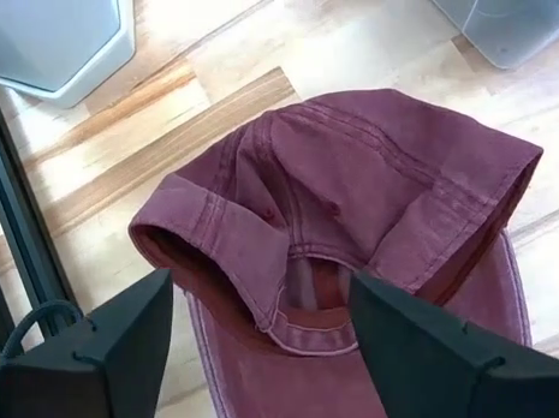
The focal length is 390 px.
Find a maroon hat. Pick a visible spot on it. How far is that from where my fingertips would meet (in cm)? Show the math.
Where the fingertips would meet: at (266, 288), depth ~ 11.0 cm
Maroon hat: at (364, 181), depth ~ 20.1 cm
Forward = object depth - fingertip depth = 20.1 - 11.0 = 9.1 cm
Right of the fingertips ~ 5.9 cm
Down from the fingertips ~ -3.9 cm
Total distance = sqrt(forward**2 + right**2 + down**2) = sqrt(9.1**2 + 5.9**2 + (-3.9)**2) = 11.5 cm
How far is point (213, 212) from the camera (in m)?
0.189
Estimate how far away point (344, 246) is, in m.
0.221
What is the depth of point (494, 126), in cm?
22.8
